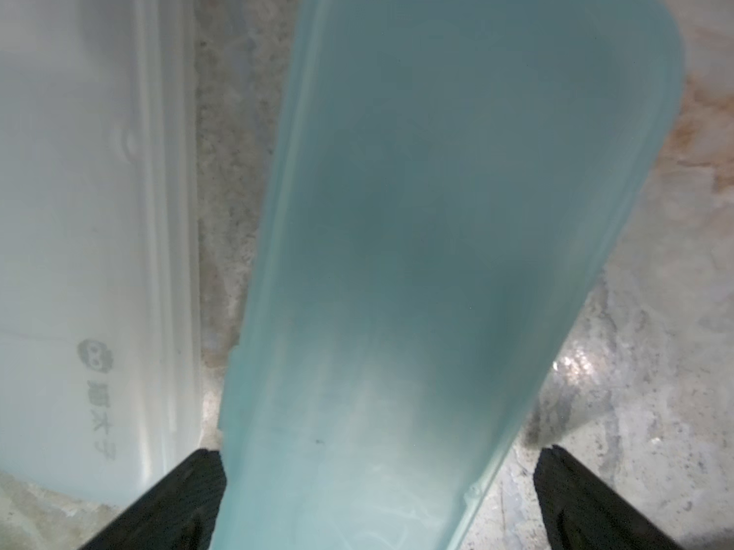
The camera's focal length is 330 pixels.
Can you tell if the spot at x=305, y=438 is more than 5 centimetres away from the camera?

yes

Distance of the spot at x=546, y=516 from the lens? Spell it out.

nine centimetres

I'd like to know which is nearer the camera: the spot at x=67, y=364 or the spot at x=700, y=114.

the spot at x=700, y=114

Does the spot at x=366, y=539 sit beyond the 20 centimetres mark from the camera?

no

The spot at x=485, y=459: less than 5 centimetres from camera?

no

